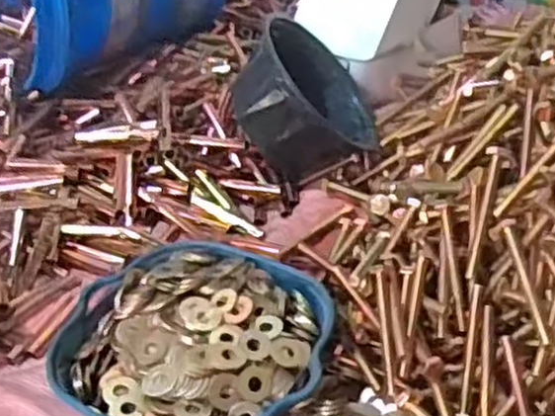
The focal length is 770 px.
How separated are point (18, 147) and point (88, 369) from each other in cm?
34.4

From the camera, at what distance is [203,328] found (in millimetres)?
563

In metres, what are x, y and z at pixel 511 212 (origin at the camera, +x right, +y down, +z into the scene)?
(0.178, 0.005, 0.579)

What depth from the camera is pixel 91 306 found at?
23.82 inches

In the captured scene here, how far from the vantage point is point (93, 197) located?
77.8 cm

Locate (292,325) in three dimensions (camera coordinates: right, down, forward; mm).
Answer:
(12, 89, 570)

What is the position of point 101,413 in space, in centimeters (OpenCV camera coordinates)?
(-12.2, 14.3, 52.4)

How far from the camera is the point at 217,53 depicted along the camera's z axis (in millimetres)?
933

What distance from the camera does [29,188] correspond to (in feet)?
2.642

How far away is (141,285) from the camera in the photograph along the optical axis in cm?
61.4

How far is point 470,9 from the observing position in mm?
1092

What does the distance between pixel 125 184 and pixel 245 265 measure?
0.220m

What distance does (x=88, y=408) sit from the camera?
20.69 inches

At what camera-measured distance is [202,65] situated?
907 mm
